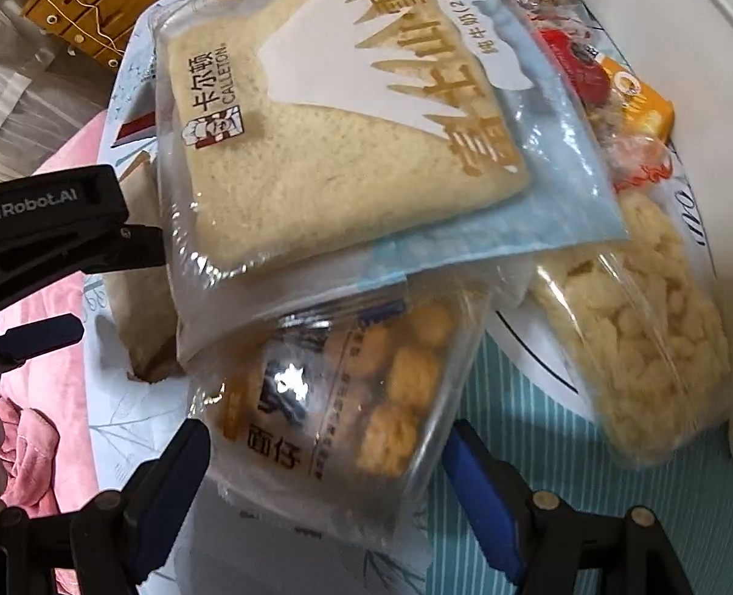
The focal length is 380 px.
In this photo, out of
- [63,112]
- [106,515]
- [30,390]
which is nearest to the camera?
[106,515]

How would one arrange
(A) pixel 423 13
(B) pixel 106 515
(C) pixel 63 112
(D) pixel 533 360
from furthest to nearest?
(C) pixel 63 112 → (D) pixel 533 360 → (A) pixel 423 13 → (B) pixel 106 515

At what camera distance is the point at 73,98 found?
80.3 cm

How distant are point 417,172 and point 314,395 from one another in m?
0.071

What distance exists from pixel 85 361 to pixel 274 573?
0.179 metres

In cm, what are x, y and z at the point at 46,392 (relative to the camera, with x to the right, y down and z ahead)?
(-48.2, 13.7, 39.6)

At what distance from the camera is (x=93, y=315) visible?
195 millimetres

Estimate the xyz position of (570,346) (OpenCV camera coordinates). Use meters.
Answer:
(0.071, 0.015, 0.114)

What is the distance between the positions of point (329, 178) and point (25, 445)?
0.623m

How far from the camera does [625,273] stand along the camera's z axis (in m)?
0.101

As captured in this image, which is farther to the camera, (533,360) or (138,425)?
(138,425)

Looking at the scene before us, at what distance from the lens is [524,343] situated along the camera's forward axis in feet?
0.435

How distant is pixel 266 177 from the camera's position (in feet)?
0.315

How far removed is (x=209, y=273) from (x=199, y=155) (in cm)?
3.6

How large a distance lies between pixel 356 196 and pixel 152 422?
0.544 ft

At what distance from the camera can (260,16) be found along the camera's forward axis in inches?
3.98

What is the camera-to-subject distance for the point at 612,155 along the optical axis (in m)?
0.105

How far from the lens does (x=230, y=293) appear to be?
0.101 meters

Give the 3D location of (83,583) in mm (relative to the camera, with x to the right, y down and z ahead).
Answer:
(-52, 53, 38)

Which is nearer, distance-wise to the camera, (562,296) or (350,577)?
(562,296)

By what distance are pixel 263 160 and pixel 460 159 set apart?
0.173 feet

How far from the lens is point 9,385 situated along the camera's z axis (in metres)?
0.442
